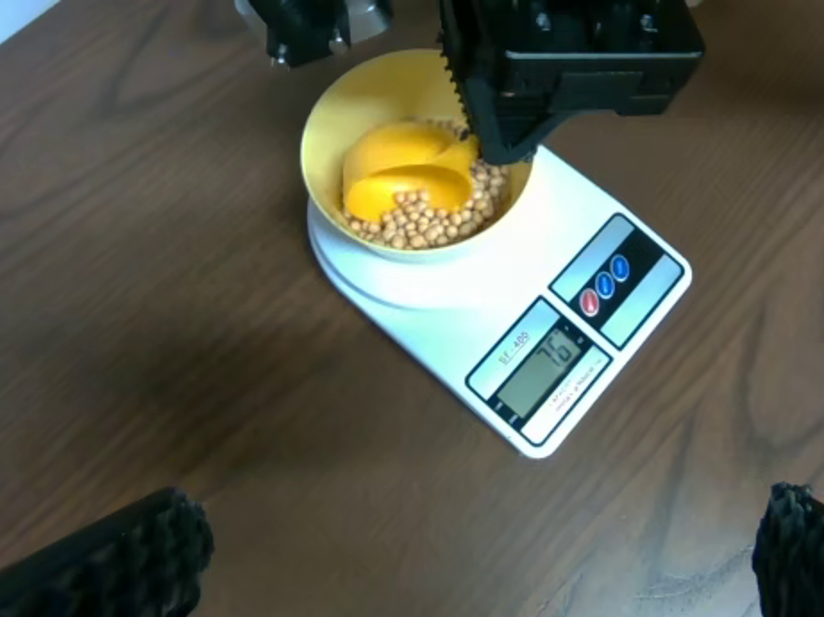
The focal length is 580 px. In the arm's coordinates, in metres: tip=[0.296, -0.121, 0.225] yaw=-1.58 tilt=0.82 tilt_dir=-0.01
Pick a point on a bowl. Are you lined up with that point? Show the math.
Bowl: pixel (397, 88)
Spot straight below the gripper: (485, 538)
Error right in the image ≈ -0.051 m
Error up in the image ≈ 0.233 m
Image right, in the arm's axes = (cos(yaw), sin(yaw)) = (cos(-1.58), sin(-1.58)) = (-0.009, -1.000)
Image up, in the arm's axes = (-sin(yaw), cos(yaw)) = (1.000, -0.009)
Move = error right × image right + error up × image up = -0.051 × (-0.009, -1.000) + 0.233 × (1.000, -0.009) = (0.233, 0.049) m
Goal = tip + move = (0.296, -0.121) + (0.233, 0.049) = (0.529, -0.072) m
Length of the move = √(0.233² + 0.049²) = 0.238 m
Lined up (within 0.02 m)? 0.238 ≥ 0.02, so no
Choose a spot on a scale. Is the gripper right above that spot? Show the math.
Scale: pixel (524, 319)
Spot straight below the gripper: (485, 538)
Error right in the image ≈ 0.021 m
Error up in the image ≈ 0.116 m
Image right, in the arm's axes = (cos(yaw), sin(yaw)) = (cos(-1.58), sin(-1.58)) = (-0.009, -1.000)
Image up, in the arm's axes = (-sin(yaw), cos(yaw)) = (1.000, -0.009)
Move = error right × image right + error up × image up = 0.021 × (-0.009, -1.000) + 0.116 × (1.000, -0.009) = (0.116, -0.022) m
Goal = tip + move = (0.296, -0.121) + (0.116, -0.022) = (0.412, -0.143) m
Length of the move = √(0.116² + (-0.022)²) = 0.118 m
Lined up (within 0.02 m)? 0.118 ≥ 0.02, so no
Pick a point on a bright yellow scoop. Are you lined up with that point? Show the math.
Bright yellow scoop: pixel (408, 158)
Spot straight below the gripper: (485, 538)
Error right in the image ≈ -0.039 m
Error up in the image ≈ 0.173 m
Image right, in the arm's axes = (cos(yaw), sin(yaw)) = (cos(-1.58), sin(-1.58)) = (-0.009, -1.000)
Image up, in the arm's axes = (-sin(yaw), cos(yaw)) = (1.000, -0.009)
Move = error right × image right + error up × image up = -0.039 × (-0.009, -1.000) + 0.173 × (1.000, -0.009) = (0.173, 0.037) m
Goal = tip + move = (0.296, -0.121) + (0.173, 0.037) = (0.469, -0.084) m
Length of the move = √(0.173² + 0.037²) = 0.177 m
Lined up (within 0.02 m)? 0.177 ≥ 0.02, so no
